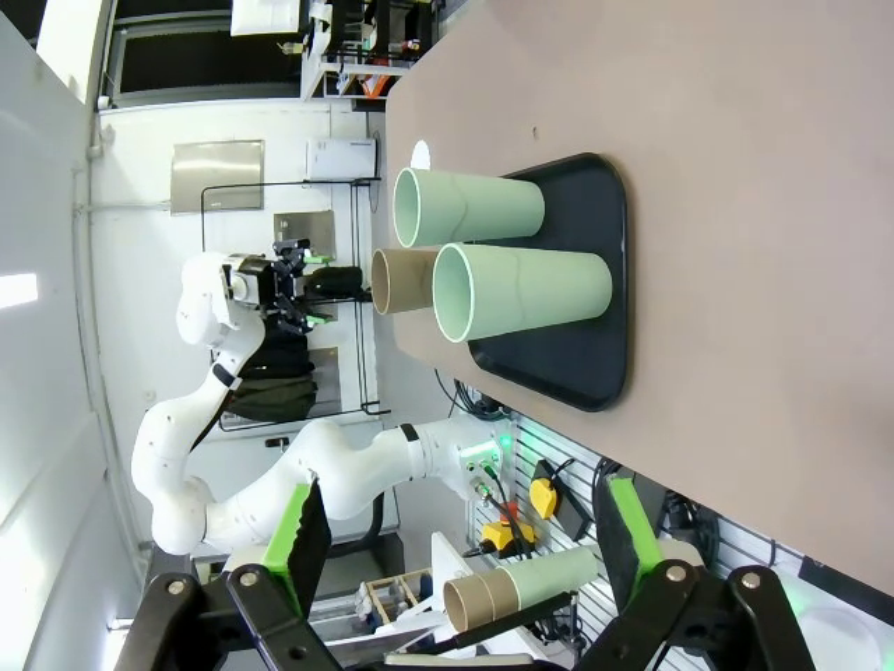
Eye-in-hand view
Width-wise, the pale green cup located at (492, 290) comes in at 2.8 inches.
The distance separating the tray located at (573, 364) and the pale green cup located at (492, 290) is roughly 7.3 inches.
Judging from the image, the pale green cup located at (492, 290) is about 6.8 inches long.
